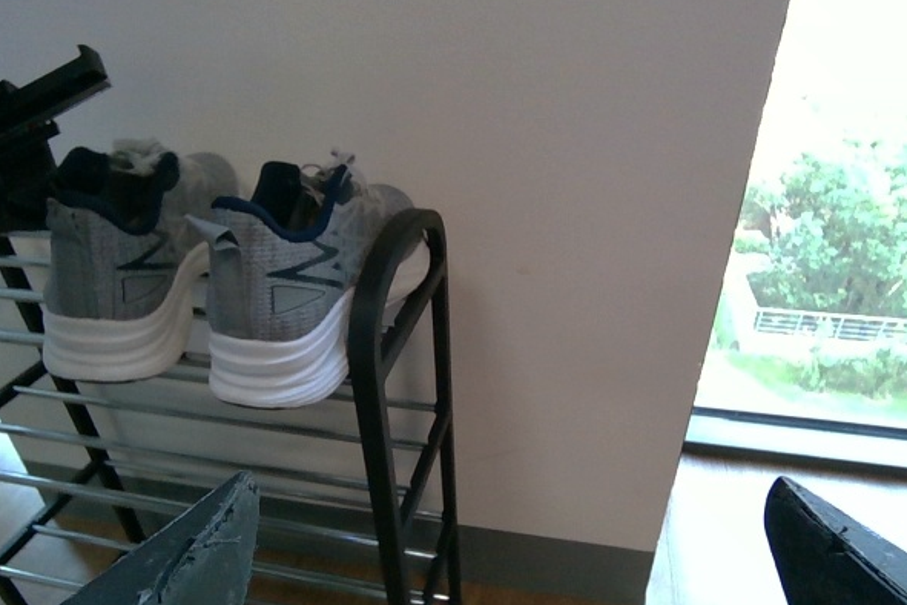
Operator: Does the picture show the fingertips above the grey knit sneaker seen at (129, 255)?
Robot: No.
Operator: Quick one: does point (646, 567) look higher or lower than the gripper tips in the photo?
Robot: Lower.
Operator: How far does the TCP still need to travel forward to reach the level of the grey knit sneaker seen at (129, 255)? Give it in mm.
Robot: 262mm.
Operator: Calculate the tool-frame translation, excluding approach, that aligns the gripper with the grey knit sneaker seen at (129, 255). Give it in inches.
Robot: Left by 8.0in and down by 2.3in.
